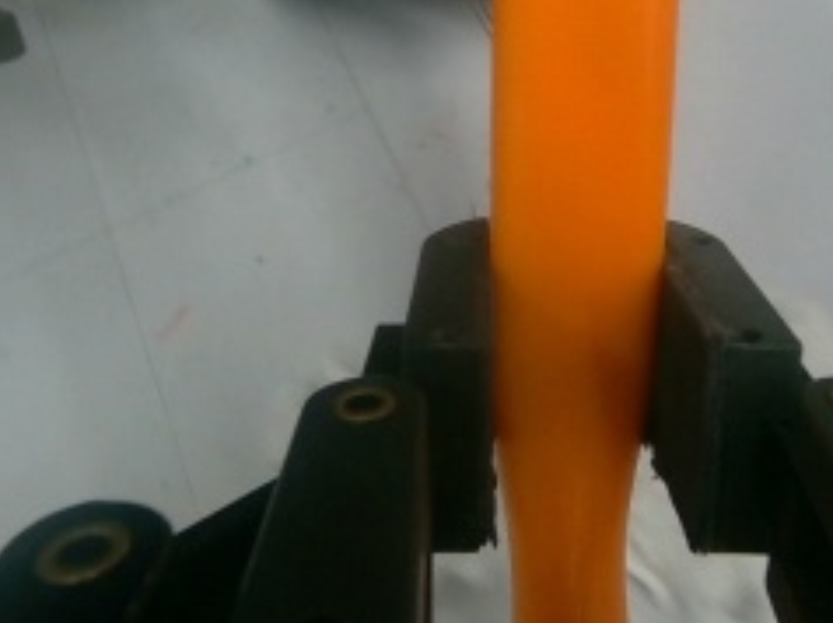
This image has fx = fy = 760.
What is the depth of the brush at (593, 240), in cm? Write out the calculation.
Physical size ≈ 2.0 cm
Endpoints: (491, 239), (663, 242)
Size in pixels = √((663 - 491)² + (242 - 239)²) = 172 px
Depth = focal length · physical size / size in pixels = 760 · 2.0 / 172 = 8.8 cm
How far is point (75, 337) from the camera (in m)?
0.227
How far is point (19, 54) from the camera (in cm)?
19.3
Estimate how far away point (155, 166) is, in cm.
24.7
